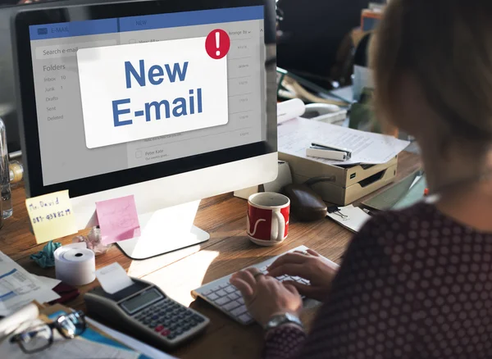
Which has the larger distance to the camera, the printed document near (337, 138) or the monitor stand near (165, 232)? My answer is the printed document.
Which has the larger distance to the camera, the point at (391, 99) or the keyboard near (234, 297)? My answer is the keyboard near (234, 297).
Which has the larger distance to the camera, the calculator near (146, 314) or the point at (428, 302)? My answer is the calculator near (146, 314).
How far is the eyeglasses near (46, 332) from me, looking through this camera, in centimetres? Estimated at 138.5 cm.
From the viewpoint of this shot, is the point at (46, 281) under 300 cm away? yep
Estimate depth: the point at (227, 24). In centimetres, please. Its depth is about 168.6 cm.
